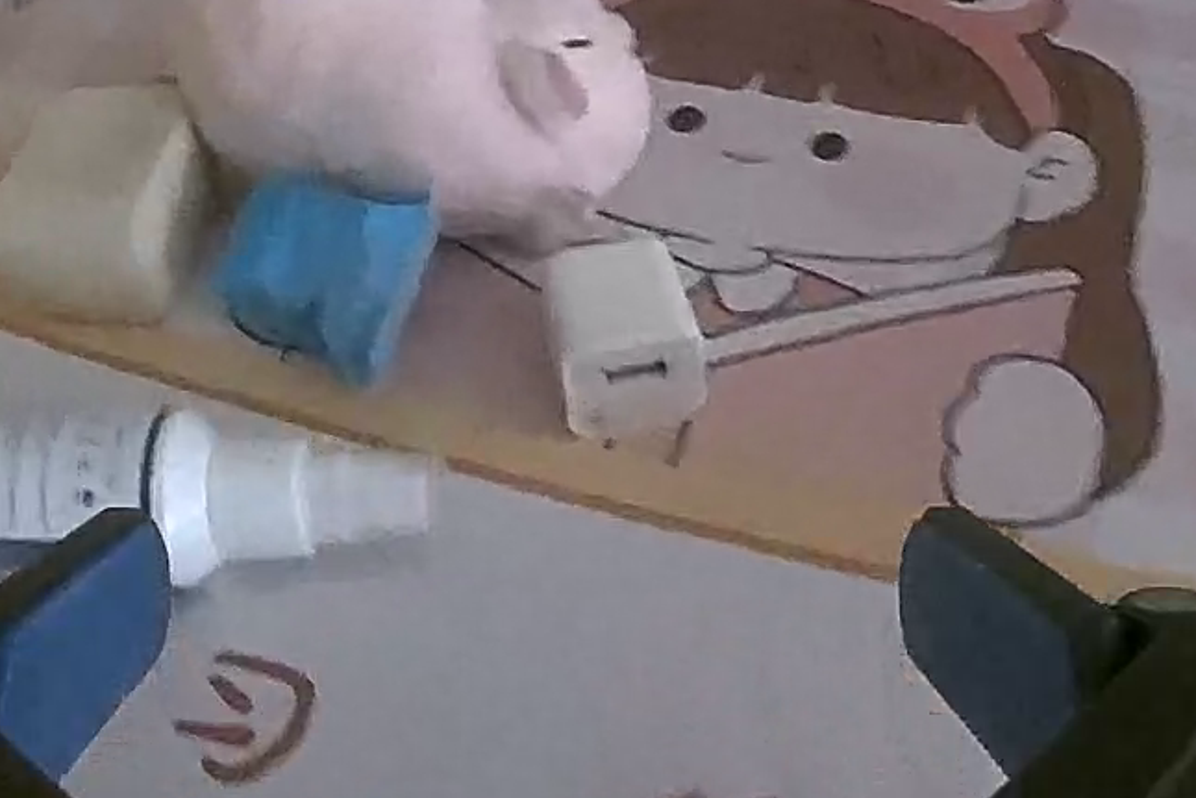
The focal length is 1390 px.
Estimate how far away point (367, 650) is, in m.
0.239
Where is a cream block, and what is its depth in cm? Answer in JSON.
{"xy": [97, 202], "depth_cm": 29.8}
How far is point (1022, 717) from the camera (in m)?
0.103
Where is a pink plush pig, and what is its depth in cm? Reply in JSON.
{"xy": [391, 58], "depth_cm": 28.6}
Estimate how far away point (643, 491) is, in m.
0.263
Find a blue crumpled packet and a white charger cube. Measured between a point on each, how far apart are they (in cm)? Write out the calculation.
Blue crumpled packet: at (323, 271), depth: about 28.3 cm
White charger cube: at (626, 337), depth: about 26.2 cm
Gap across the image: about 6.2 cm
Depth gap = 28.3 - 26.2 = 2.1 cm
Straight-line distance = sqrt(gap across the image^2 + depth gap^2) = sqrt(6.2^2 + 2.1^2) = 6.5 cm
